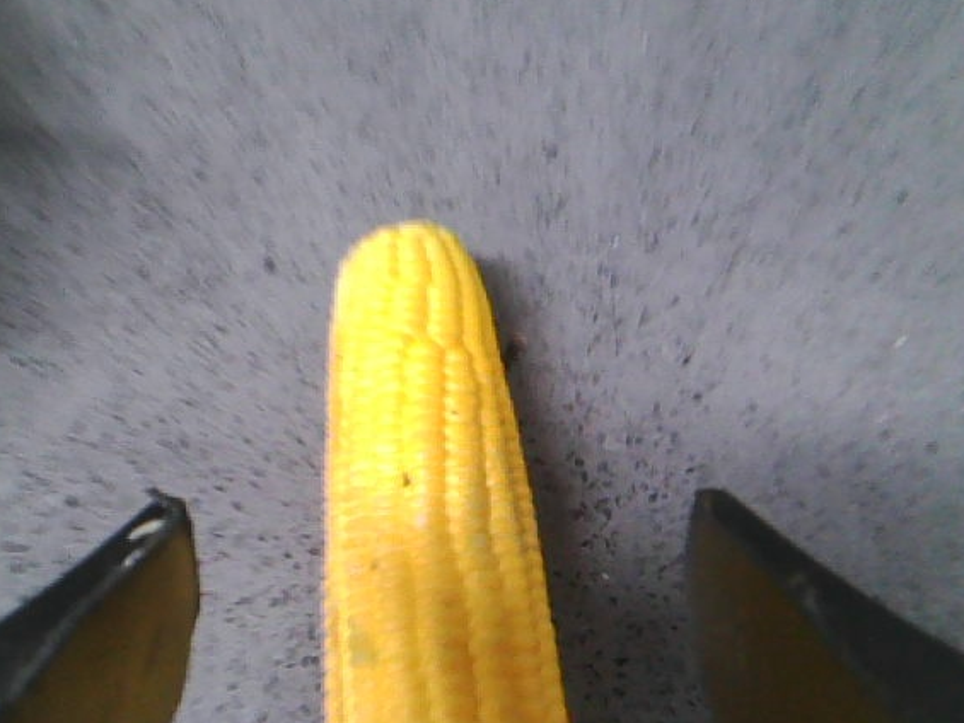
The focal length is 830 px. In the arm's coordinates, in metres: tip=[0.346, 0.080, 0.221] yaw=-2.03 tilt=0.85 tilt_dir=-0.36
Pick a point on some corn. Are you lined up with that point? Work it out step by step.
Corn: pixel (441, 645)
Where the gripper would land if it went straight down: (474, 614)
Gap right in the picture ≈ -0.007 m
Gap up in the picture ≈ -0.006 m
Picture right, in the arm's axes = (cos(yaw), sin(yaw)) = (cos(-2.03), sin(-2.03)) = (-0.443, -0.896)
Picture up, in the arm's axes = (-sin(yaw), cos(yaw)) = (0.896, -0.443)
Move = gap right * picture right + gap up * picture up = -0.007 * (-0.443, -0.896) + (-0.006) * (0.896, -0.443) = (-0.002, 0.009) m
Target = tip + move = (0.346, 0.080) + (-0.002, 0.009) = (0.344, 0.089) m
Distance to move = sqrt((-0.002)^2 + 0.009^2) = 0.009 m
Lined up (within 0.02 m)? 0.009 < 0.02, so yes
